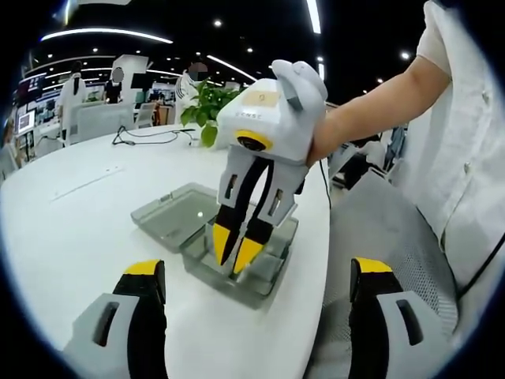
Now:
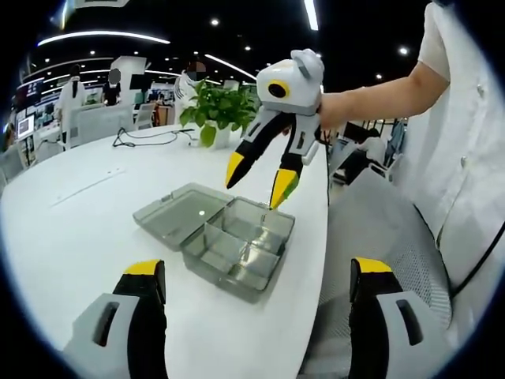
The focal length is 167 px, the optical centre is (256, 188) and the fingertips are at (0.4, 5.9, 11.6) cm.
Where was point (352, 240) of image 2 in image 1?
[354, 242]
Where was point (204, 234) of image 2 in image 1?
[205, 235]
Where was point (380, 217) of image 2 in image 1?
[382, 220]
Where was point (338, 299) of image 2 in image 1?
[340, 302]
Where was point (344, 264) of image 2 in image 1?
[346, 267]
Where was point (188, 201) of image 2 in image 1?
[187, 202]
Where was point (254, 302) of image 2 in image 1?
[257, 307]
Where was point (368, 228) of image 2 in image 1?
[371, 231]
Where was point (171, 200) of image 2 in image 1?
[171, 200]
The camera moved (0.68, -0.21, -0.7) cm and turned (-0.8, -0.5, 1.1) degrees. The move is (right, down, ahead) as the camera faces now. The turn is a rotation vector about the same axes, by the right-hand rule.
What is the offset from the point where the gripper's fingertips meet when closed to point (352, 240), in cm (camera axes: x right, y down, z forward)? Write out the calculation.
In image 1: (354, 242)
Lens distortion: too large to triangulate
Depth by eye ≈ 26.7 cm
Right of the camera ≈ 18.3 cm
Down from the camera ≈ 9.8 cm
Offset = (right, down, depth) − fingertips = (18.3, 9.8, 26.7) − (0.4, 5.9, 11.6) = (17.9, 3.9, 15.1) cm
Would the fingertips close on that exact spot? no
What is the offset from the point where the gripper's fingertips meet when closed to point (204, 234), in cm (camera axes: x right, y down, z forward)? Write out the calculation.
In image 1: (205, 235)
Lens distortion: small
With the camera's turn undone = (205, 235) rotated by (0.8, 0.5, -1.1) degrees = (208, 233)
Parallax in x = 208 − 204 = 4 px, too small to triangulate
Depth by eye ≈ 23.4 cm
Right of the camera ≈ -7.7 cm
Down from the camera ≈ 6.8 cm
Offset = (right, down, depth) − fingertips = (-7.7, 6.8, 23.4) − (0.4, 5.9, 11.6) = (-8.1, 0.9, 11.8) cm
Would the fingertips close on that exact spot? no
